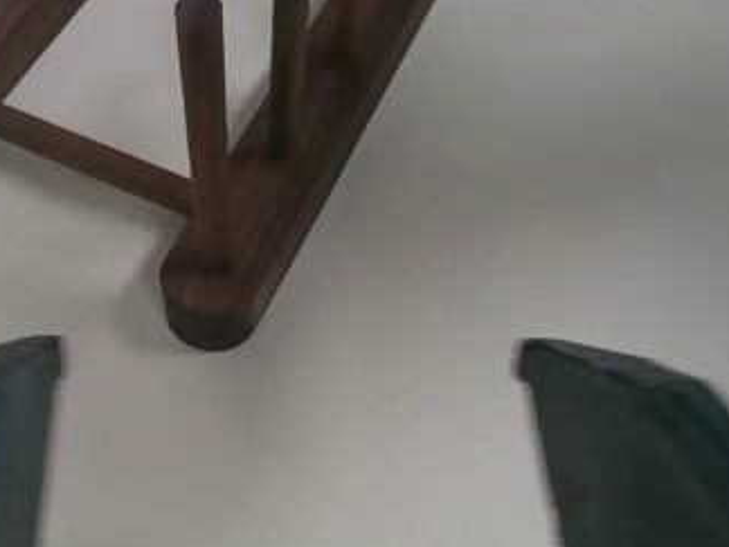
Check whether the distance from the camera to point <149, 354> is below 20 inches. Yes
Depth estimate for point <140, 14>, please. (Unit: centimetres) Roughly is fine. About 26 centimetres
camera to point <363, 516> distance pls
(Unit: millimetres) About 184 millimetres
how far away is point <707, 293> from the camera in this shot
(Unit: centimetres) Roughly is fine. About 22 centimetres
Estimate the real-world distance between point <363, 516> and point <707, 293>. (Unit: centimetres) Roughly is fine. About 10 centimetres
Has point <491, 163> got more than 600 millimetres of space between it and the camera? No
